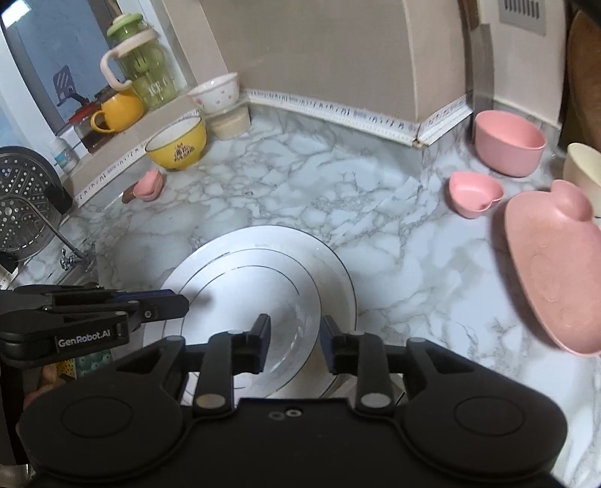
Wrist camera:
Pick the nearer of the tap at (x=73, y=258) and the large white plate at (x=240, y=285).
the large white plate
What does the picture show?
A black robot gripper is in front of white plates on a marbled counter, with bowls, cups and a pink tray around them.
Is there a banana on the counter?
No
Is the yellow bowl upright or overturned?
Upright
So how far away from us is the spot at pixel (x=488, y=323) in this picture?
approximately 20.0 cm
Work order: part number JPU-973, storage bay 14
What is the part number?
JPU-973
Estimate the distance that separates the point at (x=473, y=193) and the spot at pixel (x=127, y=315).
approximately 36.8 cm
